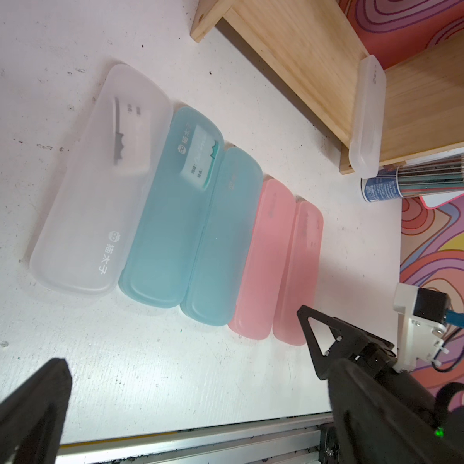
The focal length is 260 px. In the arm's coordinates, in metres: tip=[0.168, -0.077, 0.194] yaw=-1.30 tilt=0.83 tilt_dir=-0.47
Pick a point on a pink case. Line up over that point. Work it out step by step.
Pink case: pixel (260, 282)
Spot straight below the gripper: (88, 304)
Offset right in the image ≈ 0.227 m
Offset up in the image ≈ 0.007 m
Image right, in the arm's axes = (cos(yaw), sin(yaw)) = (cos(-1.30), sin(-1.30)) = (0.267, -0.964)
Image up, in the arm's axes = (-sin(yaw), cos(yaw)) = (0.964, 0.267)
Move = offset right · image right + offset up · image up = 0.227 · (0.267, -0.964) + 0.007 · (0.964, 0.267) = (0.067, -0.217) m
New position = tip + move = (0.168, -0.077) + (0.067, -0.217) = (0.235, -0.294) m
Distance to move = √(0.067² + (-0.217)²) = 0.227 m
Lined up already (within 0.02 m)? 0.227 ≥ 0.02, so no
